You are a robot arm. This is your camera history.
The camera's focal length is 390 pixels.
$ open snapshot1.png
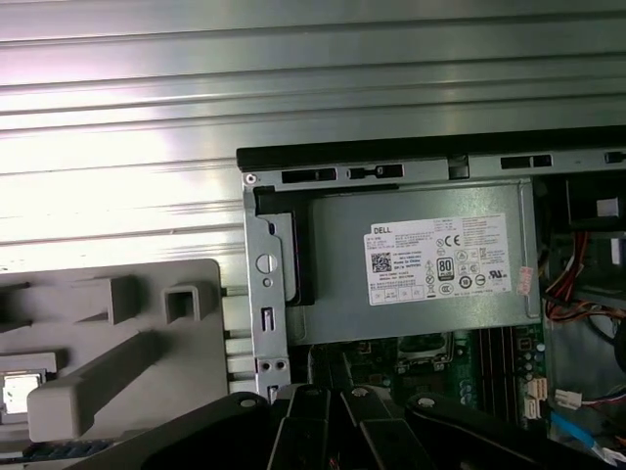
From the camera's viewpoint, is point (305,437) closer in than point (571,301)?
yes
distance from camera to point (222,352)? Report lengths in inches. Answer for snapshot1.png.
roughly 13.9 inches
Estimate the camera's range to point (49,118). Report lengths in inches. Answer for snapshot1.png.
roughly 13.8 inches
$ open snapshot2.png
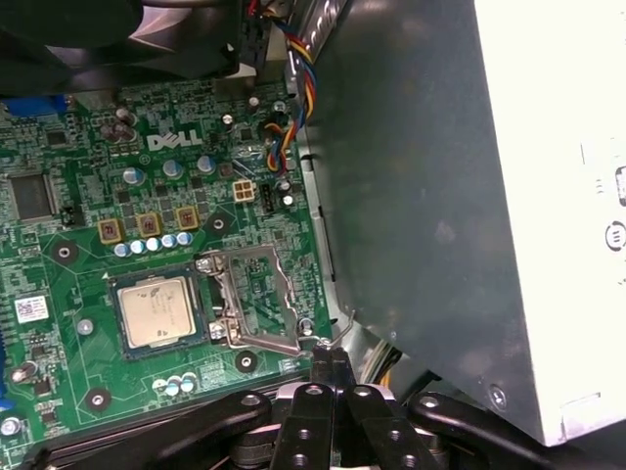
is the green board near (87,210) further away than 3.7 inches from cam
yes
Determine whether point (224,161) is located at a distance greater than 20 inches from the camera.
no
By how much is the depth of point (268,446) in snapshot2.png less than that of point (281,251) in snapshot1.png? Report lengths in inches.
3.5 inches
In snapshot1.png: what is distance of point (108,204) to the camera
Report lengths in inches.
roughly 13.9 inches
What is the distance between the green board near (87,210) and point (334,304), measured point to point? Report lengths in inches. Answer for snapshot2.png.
roughly 5.5 inches
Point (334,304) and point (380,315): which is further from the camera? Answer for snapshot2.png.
point (334,304)
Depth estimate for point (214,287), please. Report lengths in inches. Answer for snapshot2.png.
roughly 7.9 inches
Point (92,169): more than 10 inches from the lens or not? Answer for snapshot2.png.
no
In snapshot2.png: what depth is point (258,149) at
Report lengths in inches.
roughly 8.1 inches
